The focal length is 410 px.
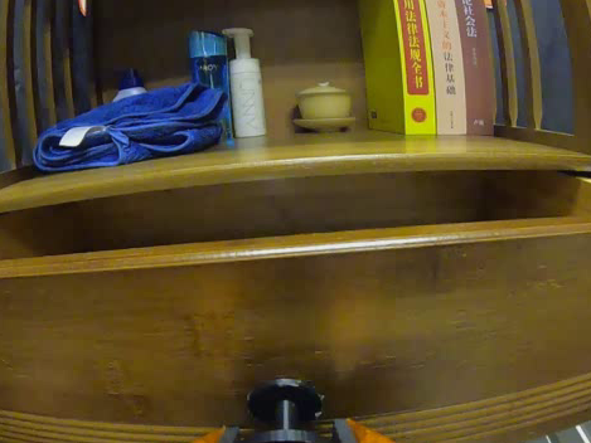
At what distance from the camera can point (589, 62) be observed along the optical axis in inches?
10.03

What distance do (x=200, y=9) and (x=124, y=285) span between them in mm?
589

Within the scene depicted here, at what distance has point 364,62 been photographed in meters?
0.580

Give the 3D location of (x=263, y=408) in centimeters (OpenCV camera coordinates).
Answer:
(-1.2, 8.5, 14.8)

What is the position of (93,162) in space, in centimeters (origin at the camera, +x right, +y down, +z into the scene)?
(-19.5, -7.0, 36.6)

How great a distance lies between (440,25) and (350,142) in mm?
226

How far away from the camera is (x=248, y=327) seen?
0.149 m

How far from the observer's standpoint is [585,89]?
0.890ft

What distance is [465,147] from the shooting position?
321mm

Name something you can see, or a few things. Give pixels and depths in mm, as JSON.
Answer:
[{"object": "counter", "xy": [275, 159], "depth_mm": 279}, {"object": "blue towel", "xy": [129, 126], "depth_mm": 360}, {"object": "drawer", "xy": [289, 324], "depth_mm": 149}, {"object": "small lidded cup", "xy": [327, 103], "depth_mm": 528}]

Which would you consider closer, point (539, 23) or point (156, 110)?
point (156, 110)

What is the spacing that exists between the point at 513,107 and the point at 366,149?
0.776 ft

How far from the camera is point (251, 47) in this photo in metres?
0.577

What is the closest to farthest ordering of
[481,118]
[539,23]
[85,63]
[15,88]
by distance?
[15,88] → [481,118] → [85,63] → [539,23]

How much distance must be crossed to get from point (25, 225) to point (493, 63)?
0.560 meters

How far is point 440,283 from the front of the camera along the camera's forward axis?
0.149 m

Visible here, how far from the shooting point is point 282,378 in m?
0.155
